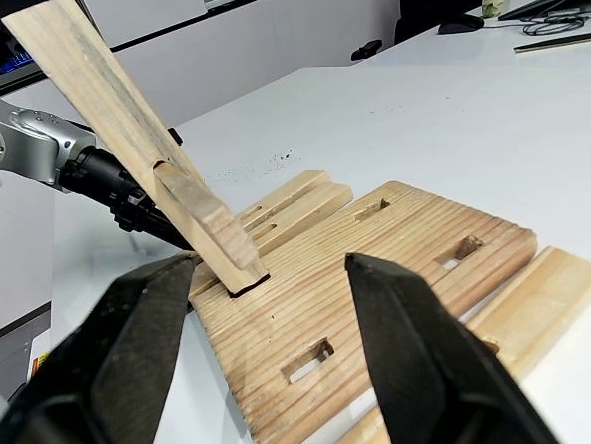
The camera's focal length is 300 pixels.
Question: Which is further into the scene, the point at (385,287) or the point at (55,80)?
Answer: point at (55,80)

Question: Which of the point at (233,340) and the point at (300,216) is the camera farther from?
Answer: point at (300,216)

Question: Is the point at (407,102) nearer the camera than the point at (89,170), or is it the reverse?
Answer: point at (89,170)

